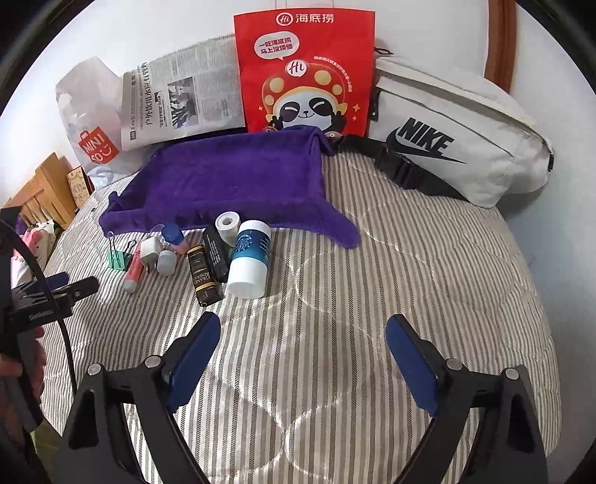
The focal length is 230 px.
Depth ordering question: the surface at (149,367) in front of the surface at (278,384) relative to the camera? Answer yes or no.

yes

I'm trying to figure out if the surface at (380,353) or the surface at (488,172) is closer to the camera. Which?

the surface at (380,353)

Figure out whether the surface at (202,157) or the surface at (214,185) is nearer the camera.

the surface at (214,185)

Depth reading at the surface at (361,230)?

26.8 cm

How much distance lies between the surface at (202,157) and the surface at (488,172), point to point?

49.6 cm

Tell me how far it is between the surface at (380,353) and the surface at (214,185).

32.1 cm

